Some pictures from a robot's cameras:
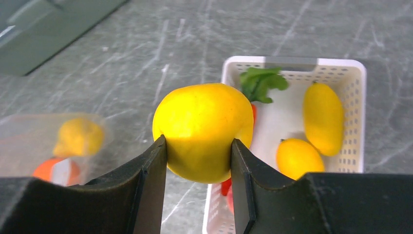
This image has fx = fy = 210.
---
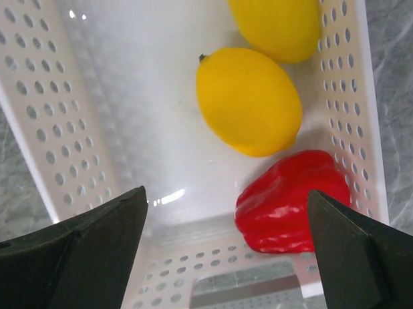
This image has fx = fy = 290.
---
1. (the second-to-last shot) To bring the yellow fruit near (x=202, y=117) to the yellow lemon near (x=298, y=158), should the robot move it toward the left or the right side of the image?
right
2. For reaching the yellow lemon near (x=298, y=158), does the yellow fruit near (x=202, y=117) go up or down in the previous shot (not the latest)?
down
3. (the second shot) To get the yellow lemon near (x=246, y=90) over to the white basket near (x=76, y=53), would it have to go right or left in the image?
left
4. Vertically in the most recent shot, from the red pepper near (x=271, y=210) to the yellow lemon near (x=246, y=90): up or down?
up
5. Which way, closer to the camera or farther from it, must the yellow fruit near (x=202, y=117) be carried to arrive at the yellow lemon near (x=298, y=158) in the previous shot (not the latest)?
farther
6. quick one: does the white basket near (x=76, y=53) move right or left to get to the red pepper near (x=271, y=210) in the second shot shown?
right
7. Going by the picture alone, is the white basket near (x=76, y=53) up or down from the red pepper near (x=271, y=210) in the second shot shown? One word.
up
